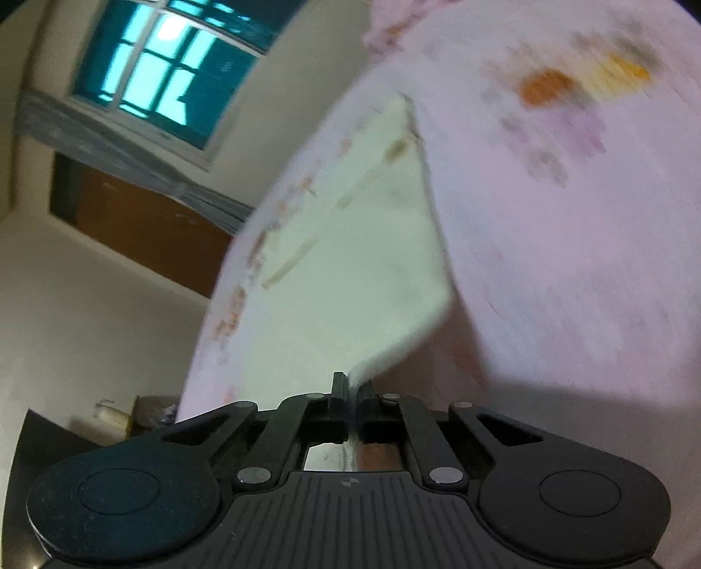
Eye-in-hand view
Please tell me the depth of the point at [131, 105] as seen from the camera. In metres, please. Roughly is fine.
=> Looks like 1.6 metres.
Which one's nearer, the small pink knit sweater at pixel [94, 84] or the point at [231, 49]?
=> I can't find the small pink knit sweater in this picture.
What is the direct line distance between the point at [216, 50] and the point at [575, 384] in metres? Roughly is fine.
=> ~2.3 metres
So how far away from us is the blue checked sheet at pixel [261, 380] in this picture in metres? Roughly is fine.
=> I don't see a blue checked sheet.
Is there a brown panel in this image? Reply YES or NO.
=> YES
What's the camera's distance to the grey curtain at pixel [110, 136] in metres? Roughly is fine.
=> Approximately 1.6 metres.
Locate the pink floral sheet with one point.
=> [570, 219]
